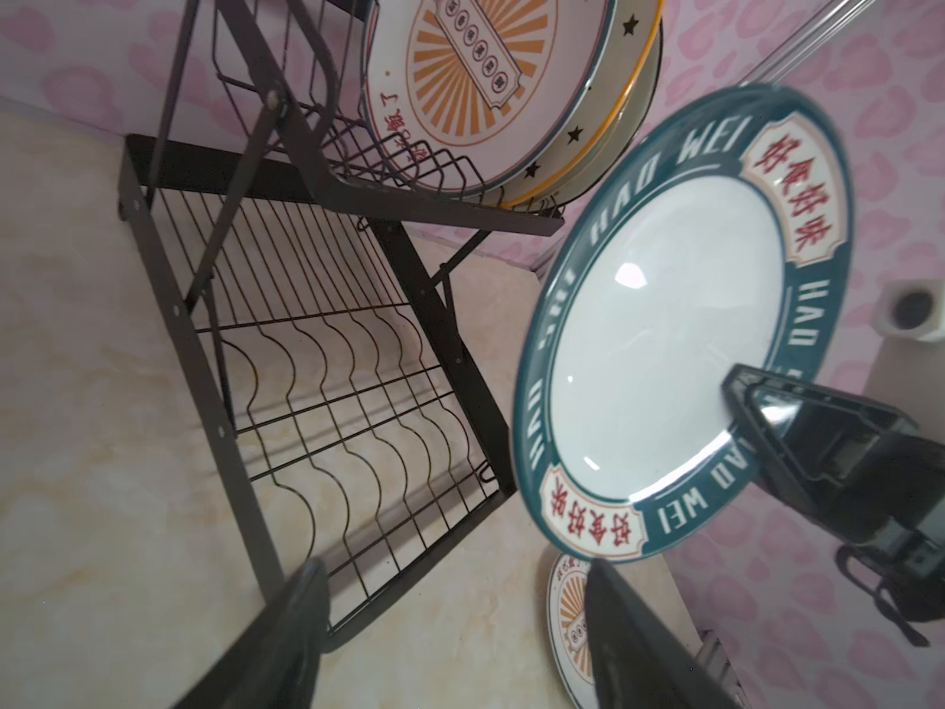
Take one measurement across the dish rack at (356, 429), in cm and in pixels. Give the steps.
Real size ≈ 33.5 cm
Opposite edges: (178, 356), (561, 211)
Apparent size = sqrt((561 - 178)^2 + (356 - 211)^2) = 410 px
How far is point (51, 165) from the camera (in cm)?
34.5
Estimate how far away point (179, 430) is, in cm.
31.5
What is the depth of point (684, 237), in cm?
16.8
